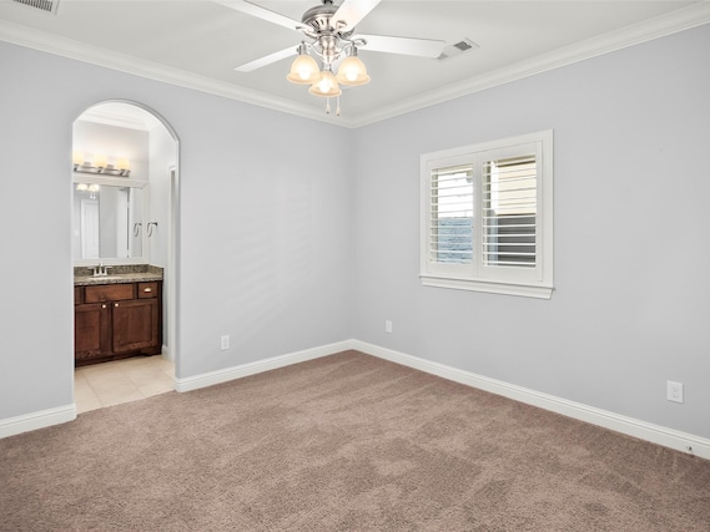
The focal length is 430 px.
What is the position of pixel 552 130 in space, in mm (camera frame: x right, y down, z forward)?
(1466, -1014, 3219)

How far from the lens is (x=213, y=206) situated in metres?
3.73

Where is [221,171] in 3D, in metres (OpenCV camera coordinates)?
(-1.20, -0.85, 3.77)

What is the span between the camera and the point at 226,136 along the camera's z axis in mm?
3804

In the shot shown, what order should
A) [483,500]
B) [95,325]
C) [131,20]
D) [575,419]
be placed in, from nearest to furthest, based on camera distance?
[483,500] < [131,20] < [575,419] < [95,325]

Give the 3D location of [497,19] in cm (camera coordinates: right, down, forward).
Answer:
(87, -152, 265)

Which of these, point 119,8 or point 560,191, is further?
point 560,191

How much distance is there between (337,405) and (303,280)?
151 centimetres

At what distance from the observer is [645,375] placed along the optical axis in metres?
2.83

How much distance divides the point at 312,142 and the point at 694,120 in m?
3.14

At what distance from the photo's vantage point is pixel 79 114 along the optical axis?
300 centimetres

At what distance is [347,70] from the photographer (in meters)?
2.08

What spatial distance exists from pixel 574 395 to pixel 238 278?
2.90 metres

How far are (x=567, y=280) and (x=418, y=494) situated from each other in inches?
74.7

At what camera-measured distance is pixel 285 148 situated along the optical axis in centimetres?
424

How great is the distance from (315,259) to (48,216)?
240 centimetres

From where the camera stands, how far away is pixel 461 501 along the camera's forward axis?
215 centimetres

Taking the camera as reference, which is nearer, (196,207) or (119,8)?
(119,8)

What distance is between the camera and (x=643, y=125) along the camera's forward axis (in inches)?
110

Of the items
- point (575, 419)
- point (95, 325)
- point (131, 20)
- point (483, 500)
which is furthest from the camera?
point (95, 325)

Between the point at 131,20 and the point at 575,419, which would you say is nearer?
the point at 131,20

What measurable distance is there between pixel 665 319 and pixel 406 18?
2.47 metres

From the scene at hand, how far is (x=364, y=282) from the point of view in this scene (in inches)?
189
